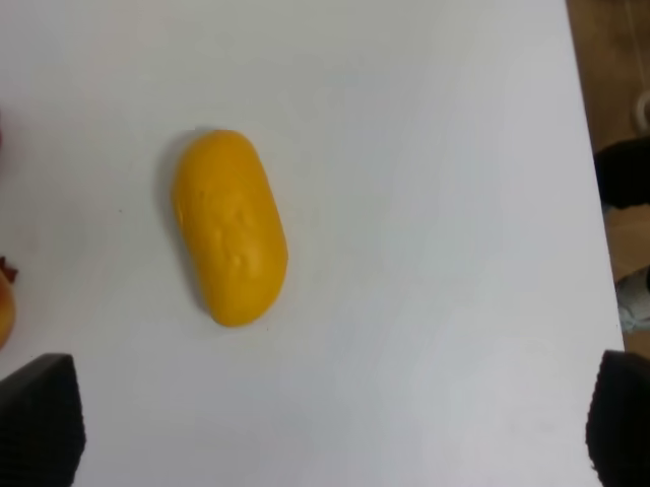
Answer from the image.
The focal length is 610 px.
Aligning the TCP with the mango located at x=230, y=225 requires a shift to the left.
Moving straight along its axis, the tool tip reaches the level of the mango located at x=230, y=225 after 23.2 centimetres.
